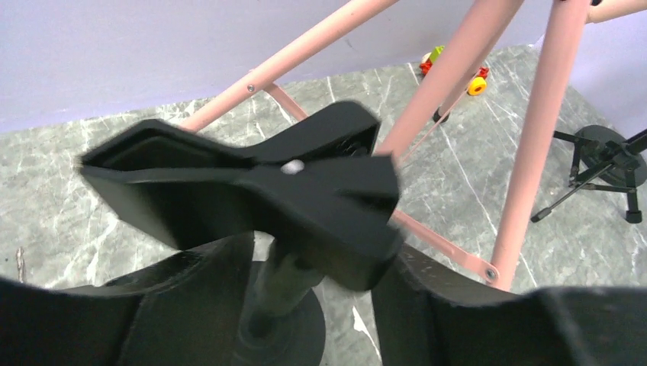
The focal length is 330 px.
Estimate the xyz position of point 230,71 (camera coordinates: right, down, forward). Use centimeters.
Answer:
(-10.2, -12.7, 36.6)

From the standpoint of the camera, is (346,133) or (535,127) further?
(535,127)

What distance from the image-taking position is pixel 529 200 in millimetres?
171

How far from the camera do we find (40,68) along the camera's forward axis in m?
0.268

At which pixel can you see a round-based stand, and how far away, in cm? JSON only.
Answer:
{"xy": [305, 328], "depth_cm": 25.9}

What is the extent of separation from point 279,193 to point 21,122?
340 mm

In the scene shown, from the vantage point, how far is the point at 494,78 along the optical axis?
0.553 metres

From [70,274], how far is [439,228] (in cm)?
34.1

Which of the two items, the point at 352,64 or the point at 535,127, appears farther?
the point at 352,64

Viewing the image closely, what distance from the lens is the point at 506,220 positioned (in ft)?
0.590

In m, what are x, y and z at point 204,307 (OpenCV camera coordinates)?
(-0.032, 0.033, 0.089)

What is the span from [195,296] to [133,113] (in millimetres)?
320

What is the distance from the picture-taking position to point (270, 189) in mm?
88

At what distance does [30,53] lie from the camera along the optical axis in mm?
258

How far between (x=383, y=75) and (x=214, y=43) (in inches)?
9.80

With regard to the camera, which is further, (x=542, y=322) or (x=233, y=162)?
(x=233, y=162)

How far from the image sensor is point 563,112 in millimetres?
556

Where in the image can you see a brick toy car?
(478, 85)

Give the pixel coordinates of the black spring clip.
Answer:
[252,179]

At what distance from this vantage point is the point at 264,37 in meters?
0.352
